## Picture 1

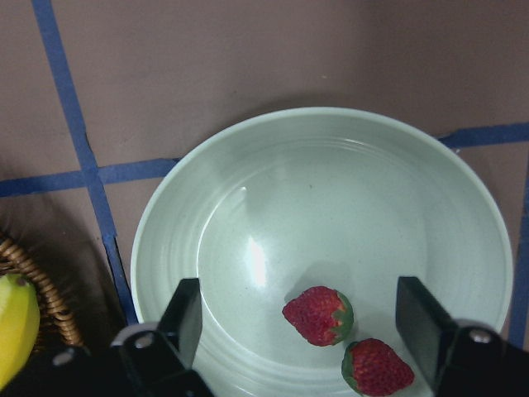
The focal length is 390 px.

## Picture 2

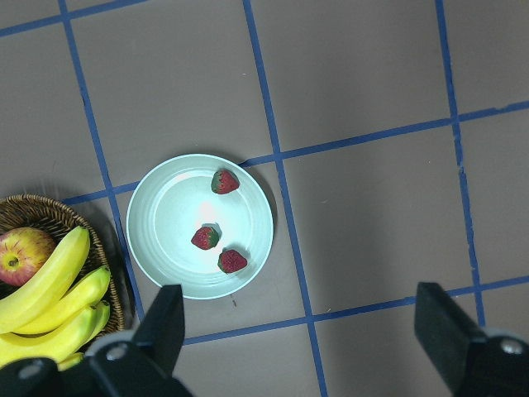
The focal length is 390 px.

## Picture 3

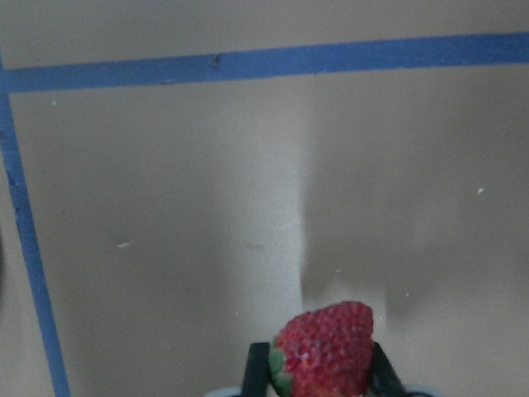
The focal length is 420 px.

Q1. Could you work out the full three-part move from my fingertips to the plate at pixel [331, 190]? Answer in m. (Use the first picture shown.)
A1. Roughly 0.019 meters to the right, 0.032 meters up and 0.054 meters forward.

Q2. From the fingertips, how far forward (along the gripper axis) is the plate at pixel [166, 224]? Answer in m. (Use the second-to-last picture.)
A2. 0.364 meters along the approach axis.

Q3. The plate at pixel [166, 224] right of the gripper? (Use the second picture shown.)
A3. no

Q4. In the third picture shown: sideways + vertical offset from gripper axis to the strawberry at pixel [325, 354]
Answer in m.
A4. The move is 0.002 meters to the right and 0.017 meters up.

